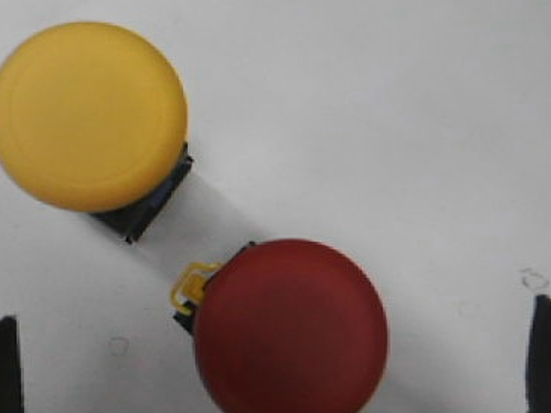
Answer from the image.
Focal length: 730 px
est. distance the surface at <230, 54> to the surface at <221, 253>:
6.2 centimeters
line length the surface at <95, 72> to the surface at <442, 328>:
13.4 centimeters
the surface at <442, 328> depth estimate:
22.6 centimeters
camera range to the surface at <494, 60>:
24.1 centimeters
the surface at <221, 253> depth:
22.0 centimeters
